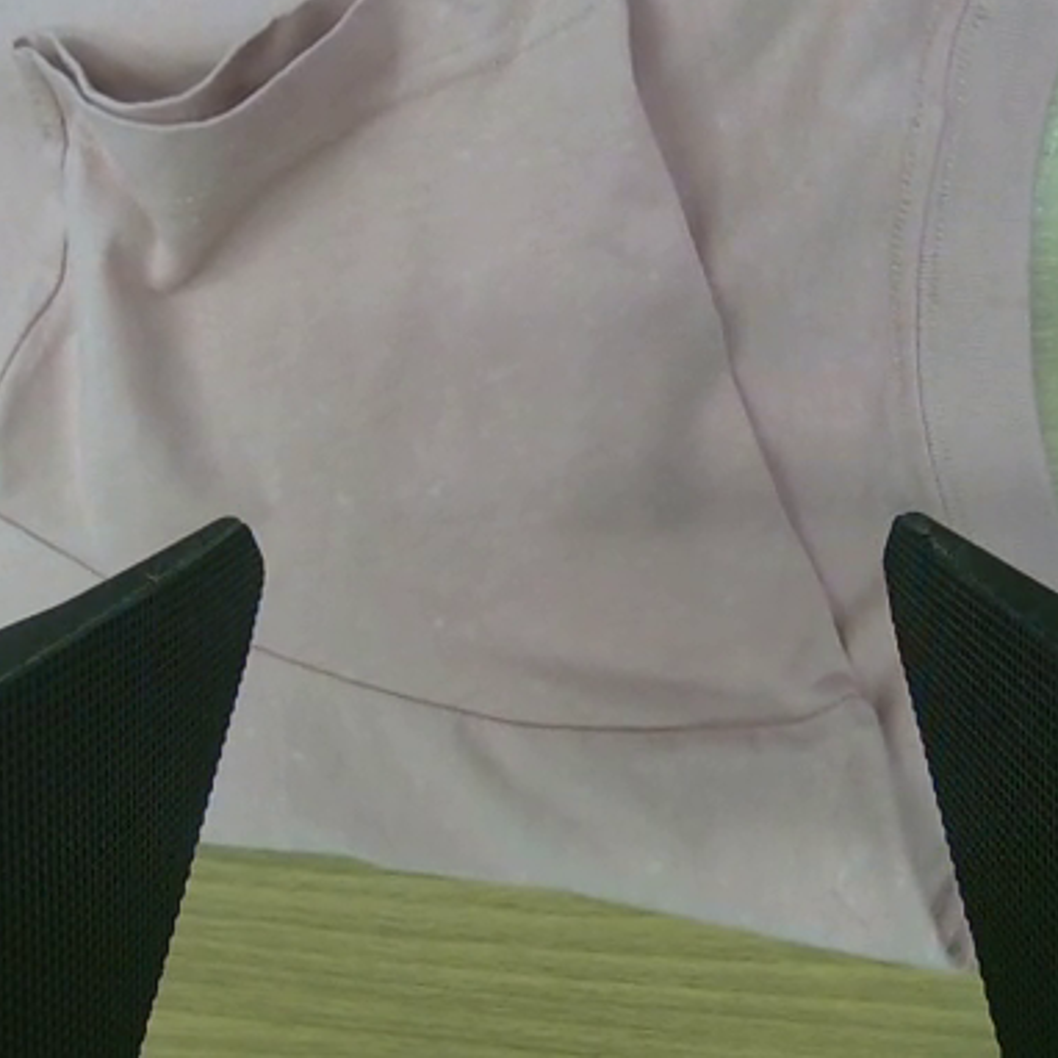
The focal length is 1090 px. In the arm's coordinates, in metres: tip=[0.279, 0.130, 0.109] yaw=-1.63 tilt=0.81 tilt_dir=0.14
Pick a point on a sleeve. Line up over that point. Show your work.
Sleeve: pixel (380, 145)
Where the gripper would land: (665, 452)
Offset right in the image ~ -0.064 m
Offset up in the image ~ 0.069 m
Image right, in the arm's axes = (cos(yaw), sin(yaw)) = (cos(-1.63), sin(-1.63)) = (-0.059, -0.998)
Image up, in the arm's axes = (-sin(yaw), cos(yaw)) = (0.998, -0.059)
Move = offset right * image right + offset up * image up = -0.064 * (-0.059, -0.998) + 0.069 * (0.998, -0.059) = (0.073, 0.060) m
Goal = tip + move = (0.279, 0.130) + (0.073, 0.060) = (0.352, 0.190) m
Distance to move = sqrt(0.073**2 + 0.060**2) = 0.094 m
Lined up already (within 0.02 m)? 0.094 >= 0.02, so no
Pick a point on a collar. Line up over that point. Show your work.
Collar: pixel (962, 228)
Where the gripper would land: (665, 452)
Offset right in the image ~ 0.063 m
Offset up in the image ~ 0.049 m
Image right, in the arm's axes = (cos(yaw), sin(yaw)) = (cos(-1.63), sin(-1.63)) = (-0.059, -0.998)
Image up, in the arm's axes = (-sin(yaw), cos(yaw)) = (0.998, -0.059)
Move = offset right * image right + offset up * image up = 0.063 * (-0.059, -0.998) + 0.049 * (0.998, -0.059) = (0.045, -0.066) m
Goal = tip + move = (0.279, 0.130) + (0.045, -0.066) = (0.324, 0.064) m
Distance to move = sqrt(0.045**2 + (-0.066)**2) = 0.080 m
Lined up already (within 0.02 m)? 0.080 >= 0.02, so no
